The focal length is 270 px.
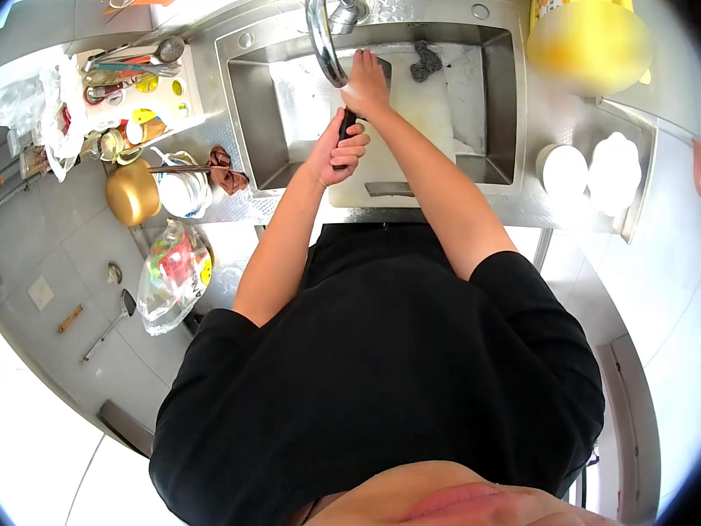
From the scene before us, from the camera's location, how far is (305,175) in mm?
439

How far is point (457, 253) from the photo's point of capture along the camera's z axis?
0.349 meters

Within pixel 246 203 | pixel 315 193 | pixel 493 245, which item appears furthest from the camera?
pixel 246 203

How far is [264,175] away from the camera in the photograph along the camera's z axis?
77.8cm

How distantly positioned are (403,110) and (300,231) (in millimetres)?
387

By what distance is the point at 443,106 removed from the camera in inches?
21.24

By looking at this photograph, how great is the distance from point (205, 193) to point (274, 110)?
32.2 centimetres

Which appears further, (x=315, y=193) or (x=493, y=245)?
(x=315, y=193)

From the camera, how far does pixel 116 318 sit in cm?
68.4

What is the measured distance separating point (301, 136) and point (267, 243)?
1.473 ft

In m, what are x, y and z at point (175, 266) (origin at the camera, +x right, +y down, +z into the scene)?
(-0.522, 0.013, 0.689)

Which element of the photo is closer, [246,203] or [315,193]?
[315,193]

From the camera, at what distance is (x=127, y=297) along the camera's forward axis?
2.506ft

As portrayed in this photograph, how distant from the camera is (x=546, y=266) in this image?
983.5cm

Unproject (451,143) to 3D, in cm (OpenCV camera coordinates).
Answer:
(23.1, -26.7, 53.8)

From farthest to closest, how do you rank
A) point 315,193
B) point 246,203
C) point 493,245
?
point 246,203
point 315,193
point 493,245

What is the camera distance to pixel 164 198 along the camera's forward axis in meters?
0.624

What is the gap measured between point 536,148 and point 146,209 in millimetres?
1120

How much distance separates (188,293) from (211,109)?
57.5cm

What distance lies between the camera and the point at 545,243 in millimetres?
1299

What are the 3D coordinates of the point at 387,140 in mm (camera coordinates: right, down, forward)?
(65, -208, 424)

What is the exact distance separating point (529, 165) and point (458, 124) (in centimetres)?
27.8
